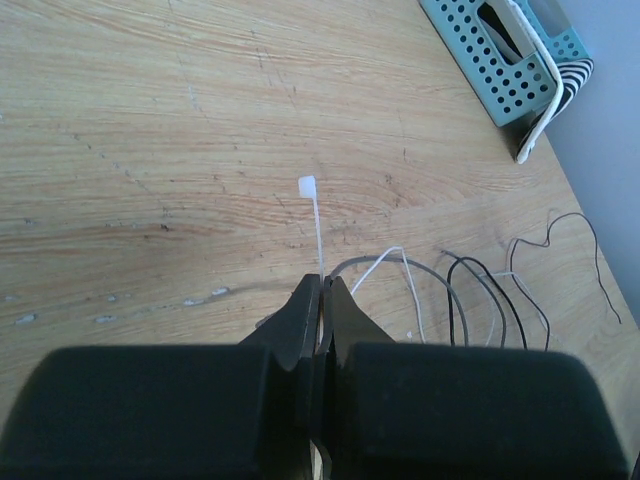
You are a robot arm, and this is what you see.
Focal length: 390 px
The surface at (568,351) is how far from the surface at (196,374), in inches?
18.8 in
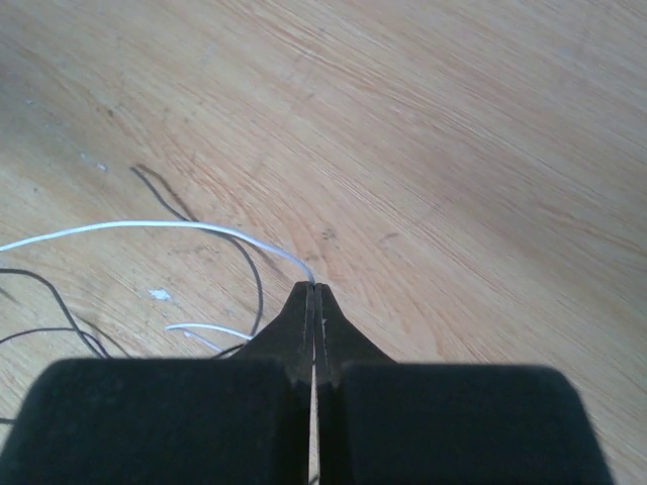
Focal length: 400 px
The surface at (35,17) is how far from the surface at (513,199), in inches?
15.1 in
